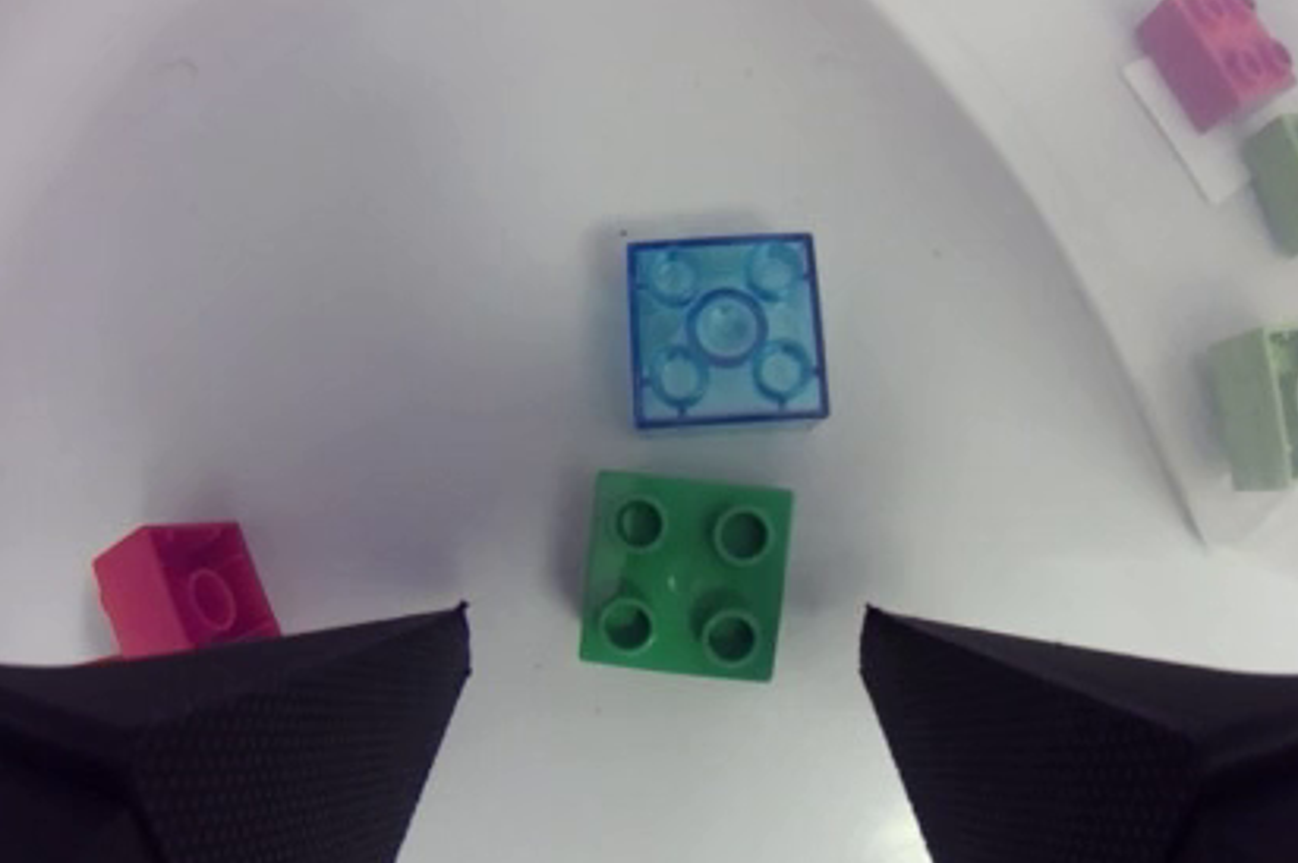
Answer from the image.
With the gripper opened to 1.6 centimeters, will the dark green brick seen at <691, 574> fit between the fingers? (Y/N)

N

For a two-finger grasp, how wide is the translucent blue brick seen at <723, 325>?

Roughly 3.1 centimeters

Give me the range from the camera to the dark green brick seen at <691, 574>.

Roughly 11.1 centimeters

For this image, determine the depth of the translucent blue brick seen at <723, 325>.

Roughly 11.5 centimeters

